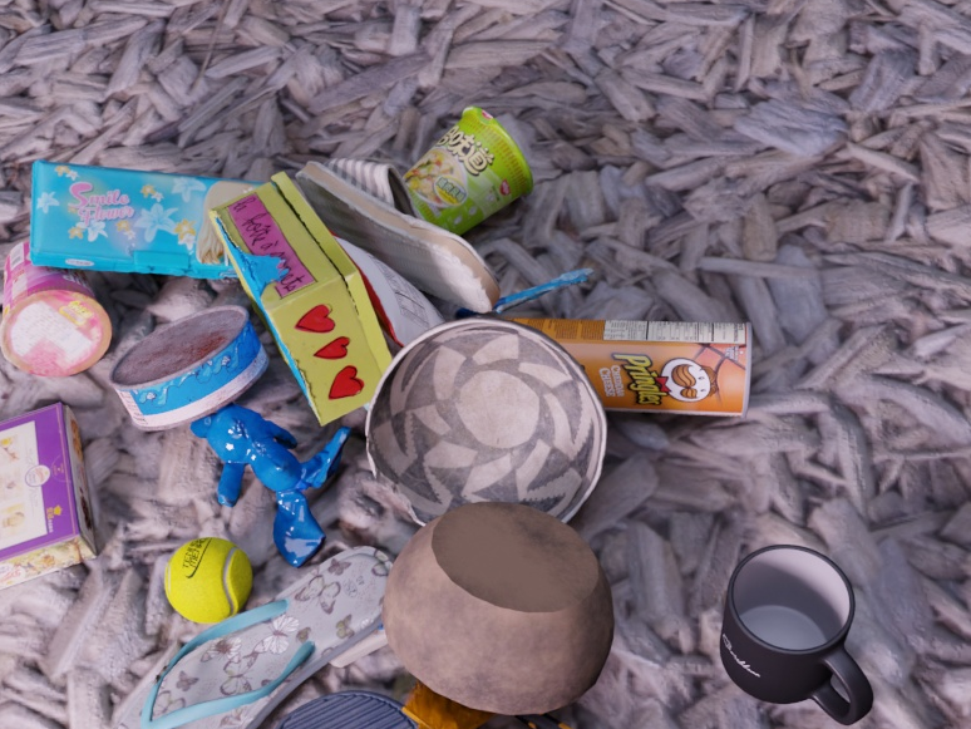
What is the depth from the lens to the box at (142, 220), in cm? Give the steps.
Edges: (33, 162), (258, 184)
Physical size across the line of sight: about 21.1 cm
Size in the image = sqrt((258 - 33)^2 + (184 - 162)^2) = 226 px
Focal length: about 1150 px
Depth = focal length * physical size / size in the image = 1150 * 21.1 / 226 = 107.4 cm
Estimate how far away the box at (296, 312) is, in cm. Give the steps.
Edges: (250, 189), (370, 401)
Physical size across the line of sight: about 20.1 cm
Size in the image = sqrt((370 - 250)^2 + (401 - 189)^2) = 244 px
Depth = focal length * physical size / size in the image = 1150 * 20.1 / 244 = 94.7 cm
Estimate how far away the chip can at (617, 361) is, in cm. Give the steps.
Edges: (515, 322), (749, 329)
Physical size across the line of sight: about 18.7 cm
Size in the image = sqrt((749 - 515)^2 + (329 - 322)^2) = 234 px
Depth = focal length * physical size / size in the image = 1150 * 18.7 / 234 = 91.9 cm
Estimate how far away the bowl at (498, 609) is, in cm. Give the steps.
Edges: (382, 609), (613, 609)
Physical size across the line of sight: about 15.8 cm
Size in the image = 613 - 382 = 231 px
Depth = focal length * physical size / size in the image = 1150 * 15.8 / 231 = 78.7 cm
